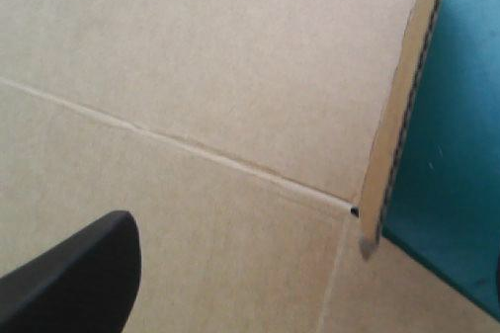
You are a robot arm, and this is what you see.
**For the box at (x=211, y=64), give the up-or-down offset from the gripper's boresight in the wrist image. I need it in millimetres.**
up by 18 millimetres

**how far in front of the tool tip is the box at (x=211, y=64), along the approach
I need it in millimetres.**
~116 millimetres

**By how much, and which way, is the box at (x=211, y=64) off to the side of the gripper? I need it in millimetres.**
left by 49 millimetres

